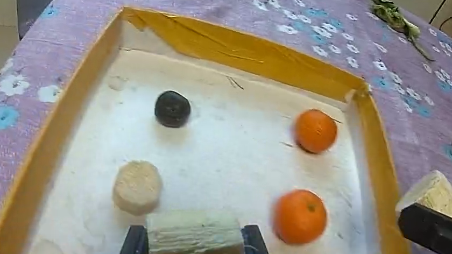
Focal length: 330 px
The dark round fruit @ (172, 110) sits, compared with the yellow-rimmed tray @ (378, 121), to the left in the photo.
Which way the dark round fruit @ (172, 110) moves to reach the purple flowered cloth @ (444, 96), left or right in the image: right.
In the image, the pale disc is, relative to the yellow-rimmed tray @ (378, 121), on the left.
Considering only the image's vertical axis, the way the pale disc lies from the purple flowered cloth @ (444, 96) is down.
